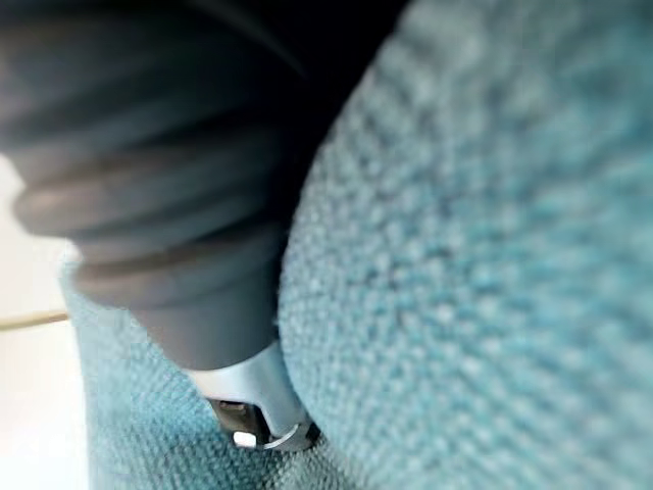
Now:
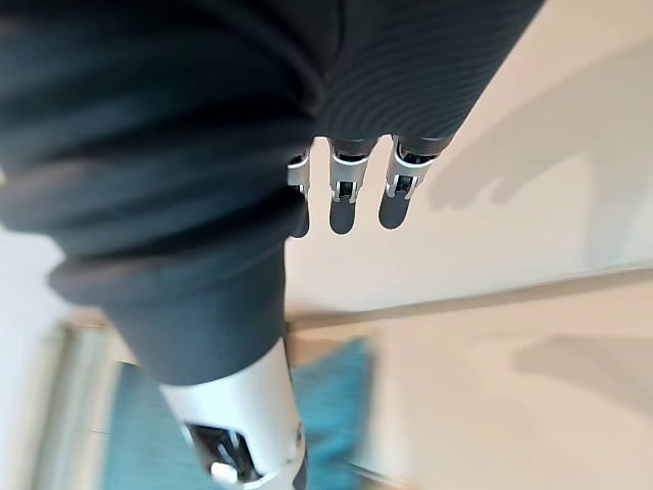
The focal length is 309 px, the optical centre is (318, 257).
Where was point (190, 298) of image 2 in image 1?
on the gripper
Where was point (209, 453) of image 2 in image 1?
on the gripper
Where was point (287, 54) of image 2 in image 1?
on the gripper
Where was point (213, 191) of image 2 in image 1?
on the gripper
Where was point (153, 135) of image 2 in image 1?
on the gripper
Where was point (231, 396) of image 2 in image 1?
on the gripper
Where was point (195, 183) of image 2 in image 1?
on the gripper
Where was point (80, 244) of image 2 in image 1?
on the gripper
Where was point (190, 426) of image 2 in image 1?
on the gripper
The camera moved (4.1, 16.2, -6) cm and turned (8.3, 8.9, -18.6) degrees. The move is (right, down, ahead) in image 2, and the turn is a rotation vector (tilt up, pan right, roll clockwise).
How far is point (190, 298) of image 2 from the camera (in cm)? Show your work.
Same point in image 1: it moves with the camera, so can't triangulate
Depth by eye ~ 5.2 cm
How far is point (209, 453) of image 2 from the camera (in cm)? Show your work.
Same point in image 1: it moves with the camera, so can't triangulate
Depth by eye ~ 7.0 cm
